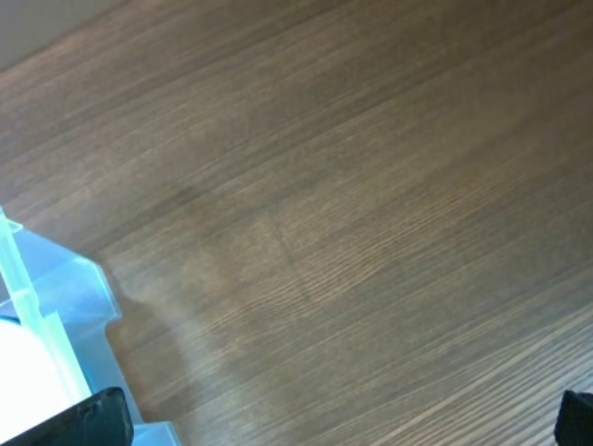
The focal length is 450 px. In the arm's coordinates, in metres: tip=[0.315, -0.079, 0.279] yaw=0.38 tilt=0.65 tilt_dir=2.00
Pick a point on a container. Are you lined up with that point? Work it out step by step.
Container: pixel (29, 269)
Spot straight below the gripper: (368, 364)
Error right in the image ~ -0.223 m
Error up in the image ~ 0.061 m
Image right, in the arm's axes = (cos(yaw), sin(yaw)) = (cos(0.38), sin(0.38)) = (0.929, 0.371)
Image up, in the arm's axes = (-sin(yaw), cos(yaw)) = (-0.371, 0.929)
Move = error right * image right + error up * image up = -0.223 * (0.929, 0.371) + 0.061 * (-0.371, 0.929) = (-0.230, -0.026) m
New position = tip + move = (0.315, -0.079) + (-0.230, -0.026) = (0.085, -0.105) m
Length of the move = sqrt((-0.230)**2 + (-0.026)**2) = 0.231 m
Lined up (within 0.02 m)? 0.231 >= 0.02, so no
